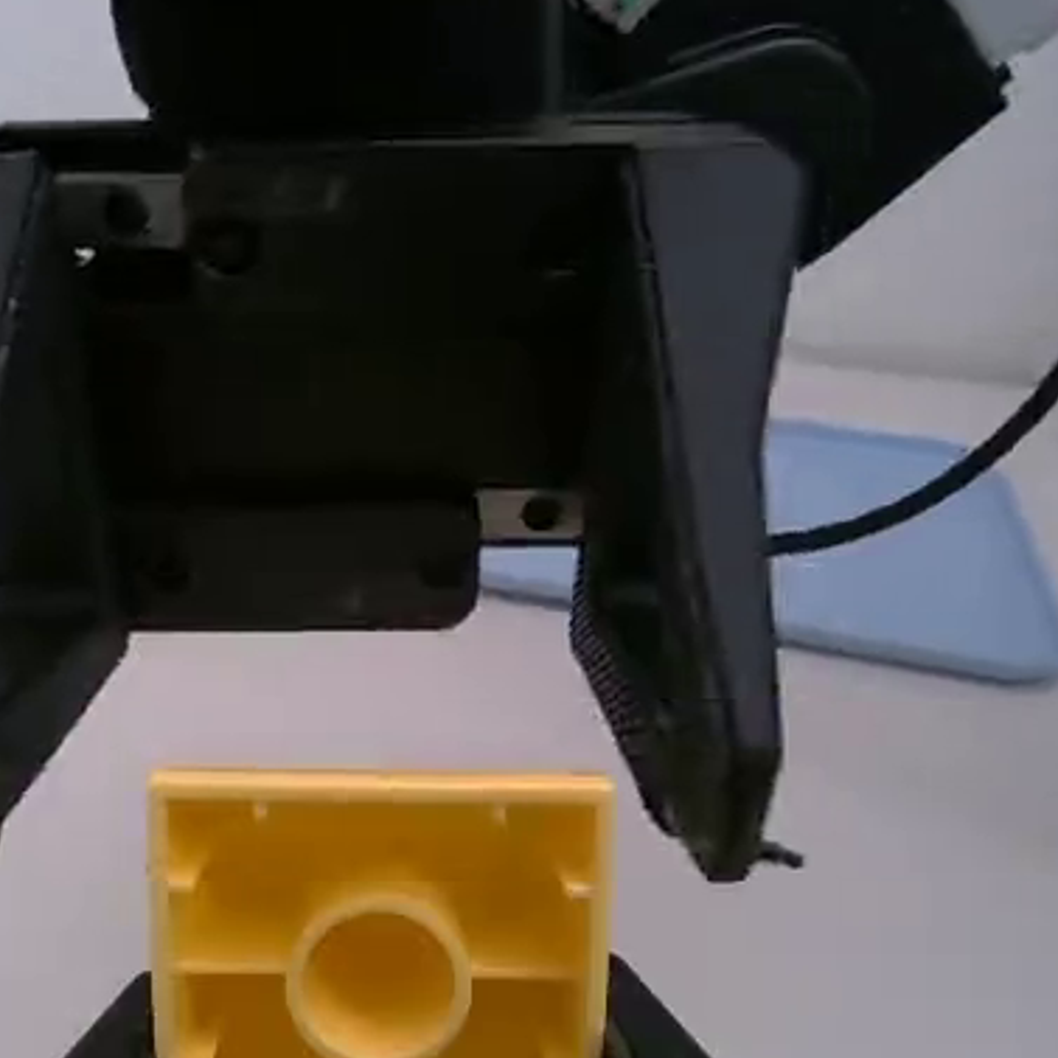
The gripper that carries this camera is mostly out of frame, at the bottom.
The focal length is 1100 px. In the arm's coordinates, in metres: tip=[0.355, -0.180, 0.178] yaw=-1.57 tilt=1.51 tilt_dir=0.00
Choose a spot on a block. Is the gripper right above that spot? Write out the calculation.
Block: at (383, 1020)
Going straight down, the gripper lands at: (377, 1020)
Gap right in the image ≈ 0.001 m
Gap up in the image ≈ -0.010 m
Image right, in the arm's axes = (cos(yaw), sin(yaw)) = (cos(-1.57), sin(-1.57)) = (0.001, -1.000)
Image up, in the arm's axes = (-sin(yaw), cos(yaw)) = (1.000, 0.001)
Move = gap right × image right + gap up × image up = 0.001 × (0.001, -1.000) + (-0.010) × (1.000, 0.001) = (-0.010, -0.001) m
Target = tip + move = (0.355, -0.180) + (-0.010, -0.001) = (0.345, -0.181) m
Length of the move = √((-0.010)² + (-0.001)²) = 0.010 m
Lined up (within 0.02 m)? 0.010 < 0.02, so yes
